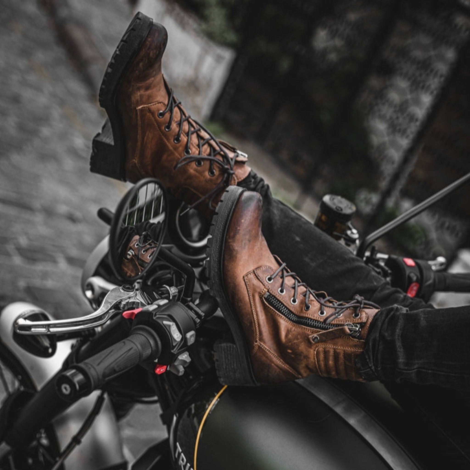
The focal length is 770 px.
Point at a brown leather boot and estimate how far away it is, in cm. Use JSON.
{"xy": [158, 126], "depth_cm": 115.8}
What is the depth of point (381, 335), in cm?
98.4
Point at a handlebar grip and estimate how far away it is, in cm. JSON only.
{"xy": [109, 363], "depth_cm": 83.0}
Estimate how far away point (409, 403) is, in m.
1.031
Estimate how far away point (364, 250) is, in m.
1.312
